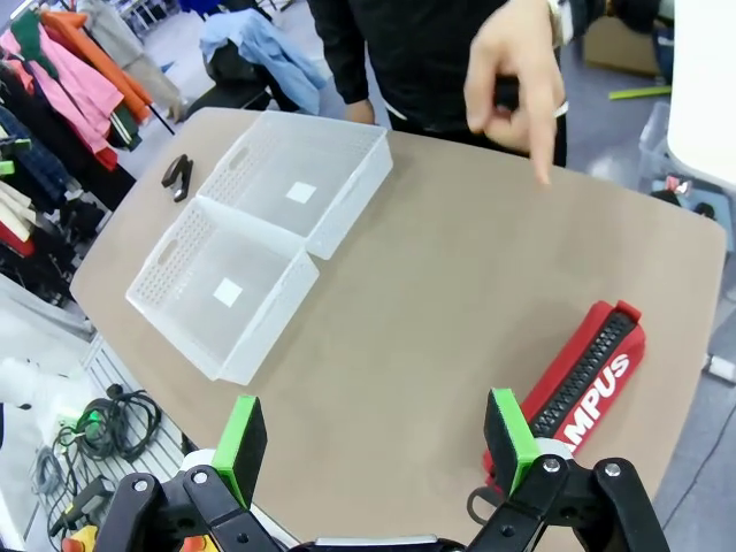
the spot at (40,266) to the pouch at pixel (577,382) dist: 287.6 cm
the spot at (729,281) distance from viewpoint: 80.5 cm
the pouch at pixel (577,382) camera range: 32.2 cm
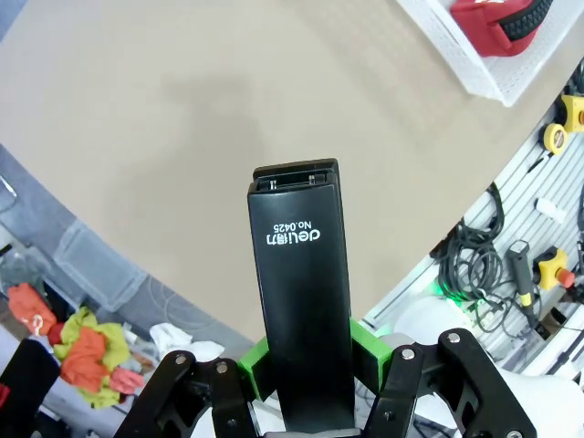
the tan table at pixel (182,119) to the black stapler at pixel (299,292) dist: 27.2 cm
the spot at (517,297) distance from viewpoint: 63.2 cm
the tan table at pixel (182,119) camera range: 31.5 cm
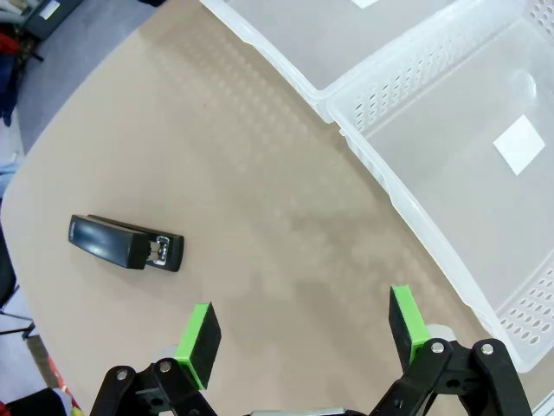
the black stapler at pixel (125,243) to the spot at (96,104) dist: 20.7 cm
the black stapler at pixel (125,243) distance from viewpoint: 21.4 cm
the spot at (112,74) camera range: 31.2 cm
